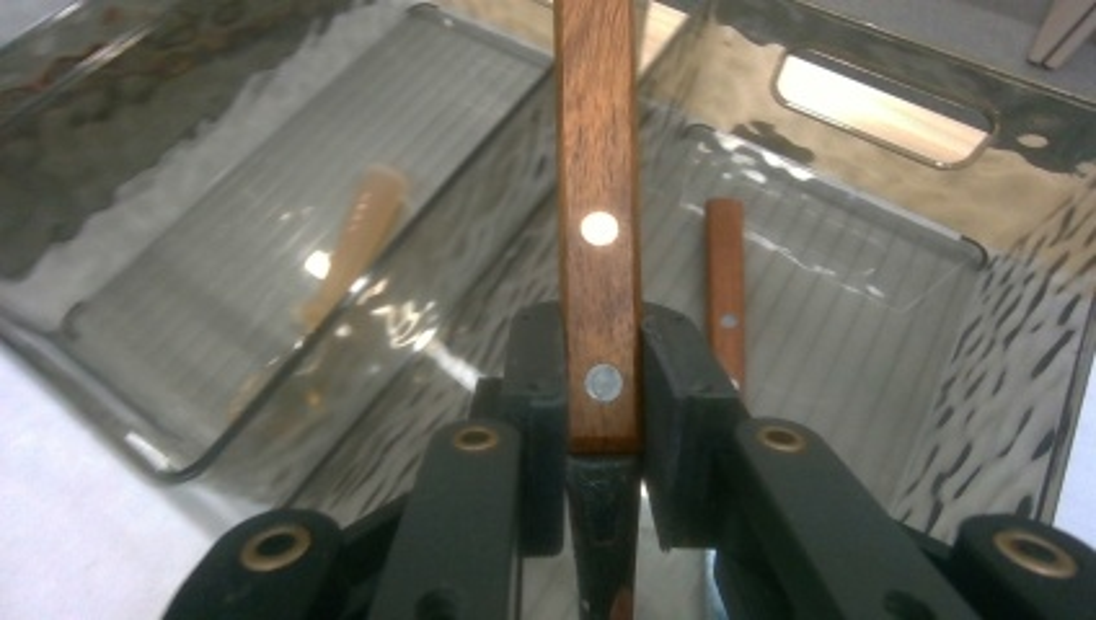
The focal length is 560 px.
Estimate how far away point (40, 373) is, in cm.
23.6
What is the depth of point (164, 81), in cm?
23.5
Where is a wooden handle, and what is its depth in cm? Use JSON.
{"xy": [598, 417], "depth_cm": 9.0}
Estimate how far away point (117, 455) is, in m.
0.22
